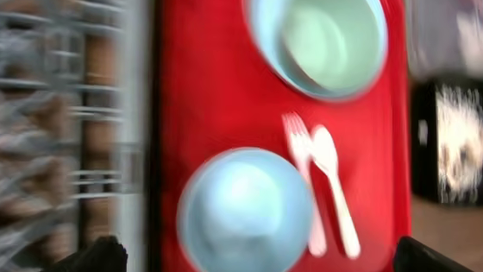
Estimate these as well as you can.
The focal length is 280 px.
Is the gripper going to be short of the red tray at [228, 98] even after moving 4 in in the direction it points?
Yes.
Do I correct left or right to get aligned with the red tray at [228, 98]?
It's left for the red tray at [228, 98].
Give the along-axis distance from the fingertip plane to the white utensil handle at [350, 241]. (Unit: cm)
17.6 cm from the fingertips.
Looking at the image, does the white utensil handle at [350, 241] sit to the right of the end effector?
Yes.
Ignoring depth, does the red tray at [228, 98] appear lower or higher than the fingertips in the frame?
The red tray at [228, 98] is higher in the frame.
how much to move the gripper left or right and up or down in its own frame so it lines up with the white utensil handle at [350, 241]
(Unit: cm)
It's 10.6 cm to the right and 16.5 cm down in the gripper's frame.
